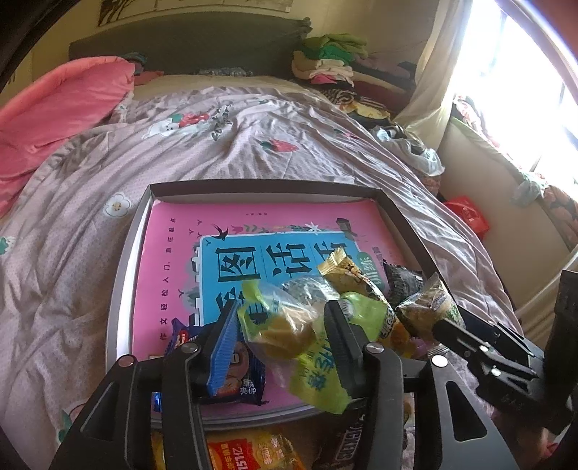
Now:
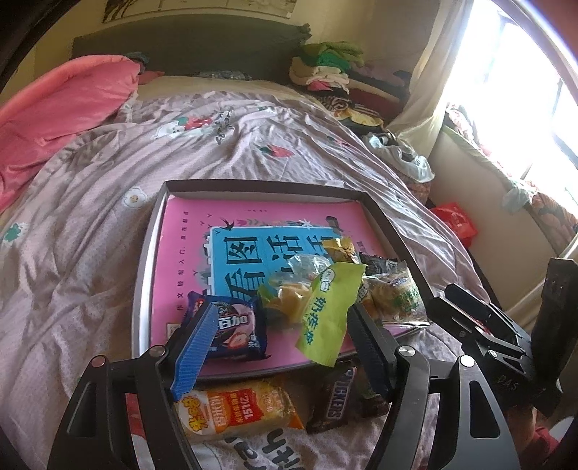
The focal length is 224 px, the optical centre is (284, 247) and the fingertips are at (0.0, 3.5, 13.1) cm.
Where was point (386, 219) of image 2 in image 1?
[404, 220]
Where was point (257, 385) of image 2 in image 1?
[253, 435]
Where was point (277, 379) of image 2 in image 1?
[277, 426]
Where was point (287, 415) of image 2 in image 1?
[289, 465]
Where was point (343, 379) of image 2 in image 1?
[355, 425]
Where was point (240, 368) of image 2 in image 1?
[232, 414]
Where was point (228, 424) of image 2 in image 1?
out of view
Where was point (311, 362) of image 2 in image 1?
[318, 409]
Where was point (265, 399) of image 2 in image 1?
[263, 451]
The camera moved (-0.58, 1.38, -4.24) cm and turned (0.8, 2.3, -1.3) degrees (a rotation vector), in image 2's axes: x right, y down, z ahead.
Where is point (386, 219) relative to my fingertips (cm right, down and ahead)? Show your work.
Same point in image 1: (404, 220)
Lens distortion: too large to triangulate
Depth by eye ≈ 30.3 cm
Right of the camera ≈ 15.0 cm
Down from the camera ≈ -4.1 cm
Offset = (right, down, depth) − fingertips = (15.0, -4.1, 30.3) − (0.0, 3.5, 13.1) = (15.0, -7.6, 17.2) cm
Between the fingers? no
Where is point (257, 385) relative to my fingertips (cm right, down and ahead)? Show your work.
Same point in image 1: (253, 435)
Lens distortion: too large to triangulate
Depth by eye ≈ 13.8 cm
Right of the camera ≈ -2.0 cm
Down from the camera ≈ 9.9 cm
Offset = (right, down, depth) − fingertips = (-2.0, 9.9, 13.8) − (0.0, 3.5, 13.1) = (-2.0, 6.4, 0.7) cm
Between the fingers? no
